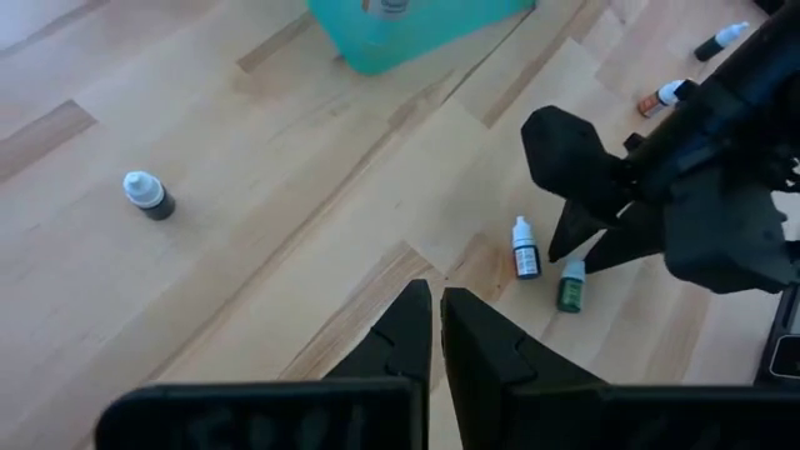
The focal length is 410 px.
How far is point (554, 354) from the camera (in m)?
0.069
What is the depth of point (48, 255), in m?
0.232
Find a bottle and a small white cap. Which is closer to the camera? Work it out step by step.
Bottle: pixel (148, 195), depth ≈ 22.3 cm
Small white cap: pixel (576, 266), depth ≈ 31.1 cm
Depths: 22.3 < 31.1
Answer: bottle
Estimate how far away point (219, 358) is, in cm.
24.3
